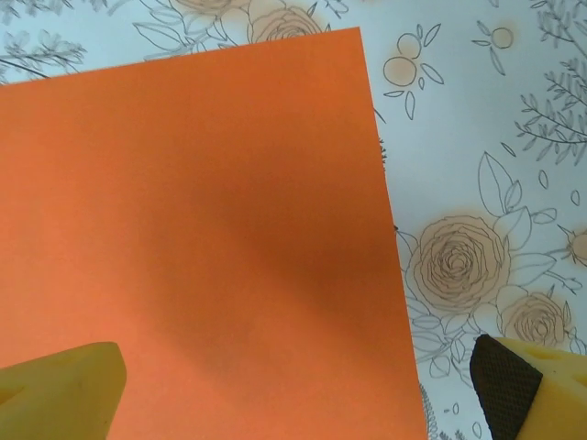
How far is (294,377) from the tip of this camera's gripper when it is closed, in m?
0.05

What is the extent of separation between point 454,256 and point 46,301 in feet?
0.51

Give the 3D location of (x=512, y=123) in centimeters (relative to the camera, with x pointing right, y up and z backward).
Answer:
(8.4, 3.8, -13.9)

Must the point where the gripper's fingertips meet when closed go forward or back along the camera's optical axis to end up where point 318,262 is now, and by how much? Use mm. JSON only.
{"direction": "forward", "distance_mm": 43}

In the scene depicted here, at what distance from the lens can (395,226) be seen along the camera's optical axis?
0.14 m

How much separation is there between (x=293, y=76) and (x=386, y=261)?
7.8 cm

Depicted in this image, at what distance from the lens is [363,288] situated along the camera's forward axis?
0.452 feet

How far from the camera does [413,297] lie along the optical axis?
0.14 m

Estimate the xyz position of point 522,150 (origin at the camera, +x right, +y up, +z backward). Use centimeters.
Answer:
(8.9, 2.7, -14.0)

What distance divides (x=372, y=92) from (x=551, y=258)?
0.322ft

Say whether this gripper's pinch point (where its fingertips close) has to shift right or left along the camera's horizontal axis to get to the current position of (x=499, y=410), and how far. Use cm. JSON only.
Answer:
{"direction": "right", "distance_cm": 4.7}

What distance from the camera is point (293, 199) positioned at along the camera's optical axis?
0.13 metres

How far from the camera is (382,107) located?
135 millimetres

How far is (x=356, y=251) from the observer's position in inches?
5.39

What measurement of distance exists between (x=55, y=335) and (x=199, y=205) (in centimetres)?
7.1

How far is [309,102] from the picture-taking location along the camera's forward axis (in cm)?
13.3

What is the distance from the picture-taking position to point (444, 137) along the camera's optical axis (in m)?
0.14

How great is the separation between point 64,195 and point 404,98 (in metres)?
0.13

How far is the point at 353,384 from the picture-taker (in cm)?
14.0

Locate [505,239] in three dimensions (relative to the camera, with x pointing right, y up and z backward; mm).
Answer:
(83, -8, -141)

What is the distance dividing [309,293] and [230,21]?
105mm

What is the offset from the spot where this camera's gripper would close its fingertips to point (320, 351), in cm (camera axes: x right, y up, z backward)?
(0.8, -1.5, -4.5)
